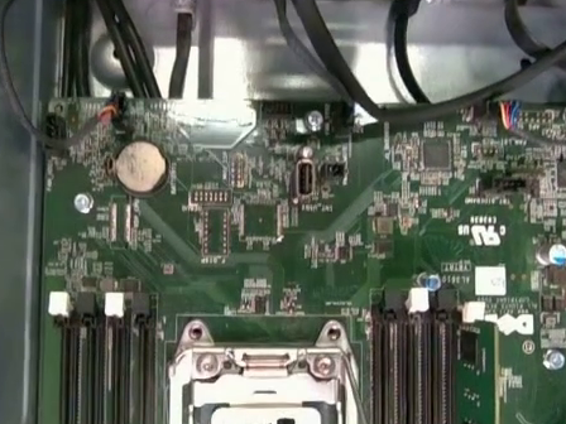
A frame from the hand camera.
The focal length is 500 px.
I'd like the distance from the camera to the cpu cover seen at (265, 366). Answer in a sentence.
The cpu cover seen at (265, 366) has a depth from the camera of 19.4 cm.

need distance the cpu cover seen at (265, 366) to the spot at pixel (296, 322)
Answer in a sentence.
The distance from the cpu cover seen at (265, 366) to the spot at pixel (296, 322) is 2.2 cm.

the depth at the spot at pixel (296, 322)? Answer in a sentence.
The spot at pixel (296, 322) lies at roughly 20.3 cm from the camera.

